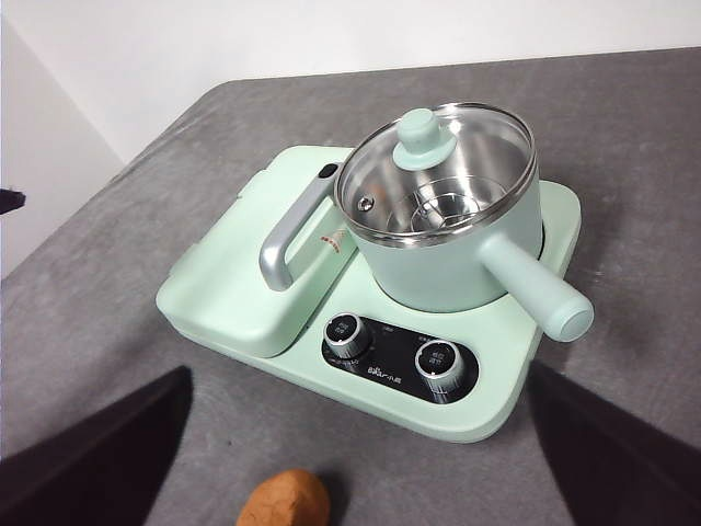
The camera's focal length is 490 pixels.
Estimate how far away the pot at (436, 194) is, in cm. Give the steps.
Actual span ≈ 17.5 cm
Edges: (422, 309), (459, 103)
Span in pixels = sqrt((459 - 422)^2 + (309 - 103)^2) = 209 px
Depth = focal length * actual span / span in pixels = 490 * 17.5 / 209 = 41.0 cm
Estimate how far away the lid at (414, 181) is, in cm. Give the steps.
Actual span ≈ 15.4 cm
Edges: (343, 211), (531, 132)
Span in pixels = sqrt((531 - 343)^2 + (211 - 132)^2) = 204 px
Depth = focal length * actual span / span in pixels = 490 * 15.4 / 204 = 37.0 cm
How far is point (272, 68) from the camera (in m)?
0.992
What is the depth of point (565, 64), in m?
0.677
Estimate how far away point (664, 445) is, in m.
0.083
